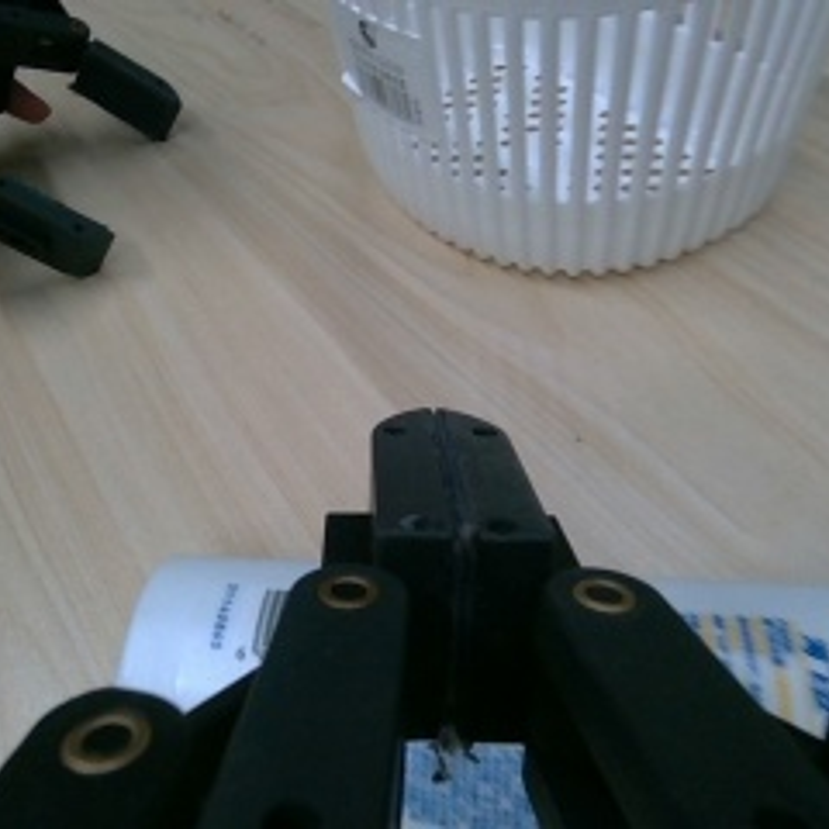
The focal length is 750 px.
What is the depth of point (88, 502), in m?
0.215
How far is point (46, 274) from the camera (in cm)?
28.2
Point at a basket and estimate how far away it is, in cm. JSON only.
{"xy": [575, 122], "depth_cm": 18.5}
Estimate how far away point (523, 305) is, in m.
0.229
